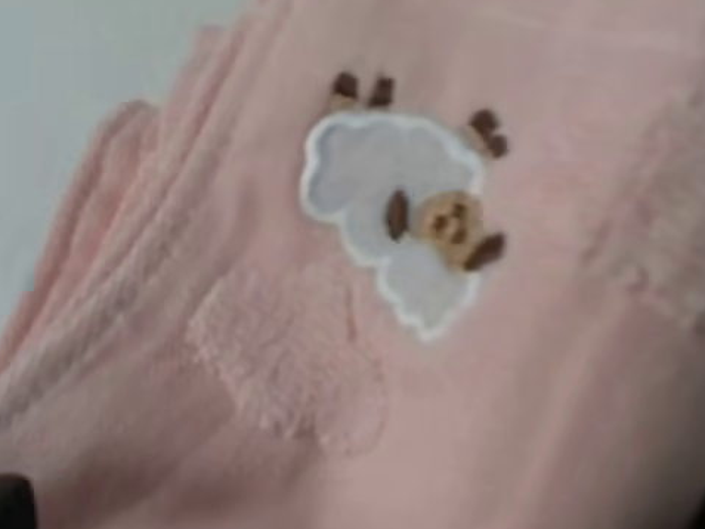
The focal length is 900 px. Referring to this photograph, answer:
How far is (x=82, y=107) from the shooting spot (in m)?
0.211

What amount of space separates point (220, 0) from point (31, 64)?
50 millimetres

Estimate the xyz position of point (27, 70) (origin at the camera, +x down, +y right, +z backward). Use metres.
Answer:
(-0.047, -0.078, -0.216)

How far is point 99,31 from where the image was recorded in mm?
212

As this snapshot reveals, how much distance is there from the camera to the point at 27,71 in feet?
0.708

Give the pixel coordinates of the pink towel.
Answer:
[288, 356]

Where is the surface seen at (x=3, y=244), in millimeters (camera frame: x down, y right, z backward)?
(-5, -83, -212)

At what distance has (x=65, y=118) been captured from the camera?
212 millimetres

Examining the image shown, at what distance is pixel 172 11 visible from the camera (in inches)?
8.15

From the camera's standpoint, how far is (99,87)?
8.30 inches

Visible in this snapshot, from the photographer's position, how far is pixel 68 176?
0.211 meters

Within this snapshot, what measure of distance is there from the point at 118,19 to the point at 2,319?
75mm

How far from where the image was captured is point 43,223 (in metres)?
0.210
